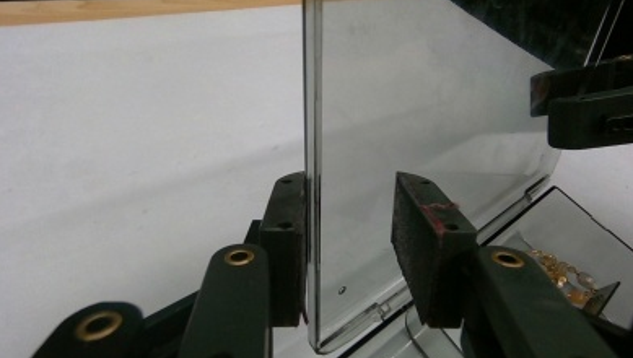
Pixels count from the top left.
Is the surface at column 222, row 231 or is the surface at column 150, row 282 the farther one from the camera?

the surface at column 222, row 231

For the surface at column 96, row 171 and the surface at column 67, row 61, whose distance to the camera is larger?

the surface at column 67, row 61

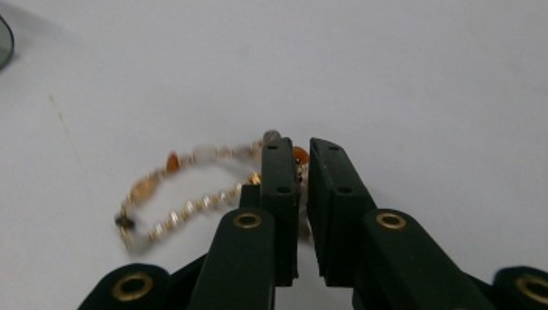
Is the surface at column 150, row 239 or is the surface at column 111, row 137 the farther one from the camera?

the surface at column 111, row 137

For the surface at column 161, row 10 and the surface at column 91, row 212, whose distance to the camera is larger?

the surface at column 161, row 10

